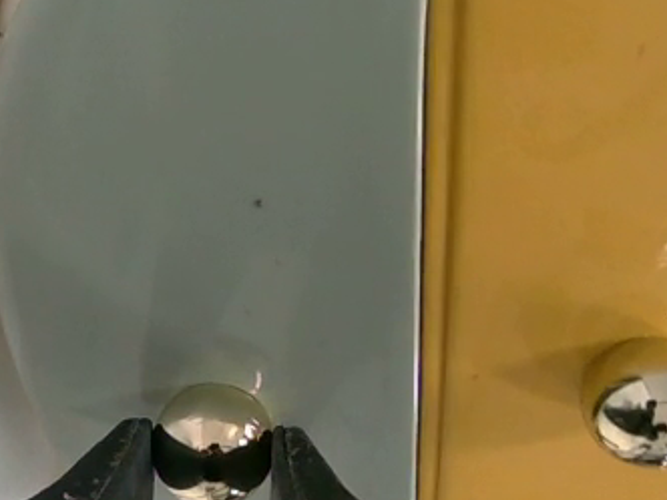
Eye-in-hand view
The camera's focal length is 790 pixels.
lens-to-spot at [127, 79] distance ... 4.5 inches
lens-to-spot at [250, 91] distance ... 4.6 inches
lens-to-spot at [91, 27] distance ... 4.4 inches
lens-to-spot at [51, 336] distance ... 5.5 inches
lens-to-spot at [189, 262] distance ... 5.1 inches
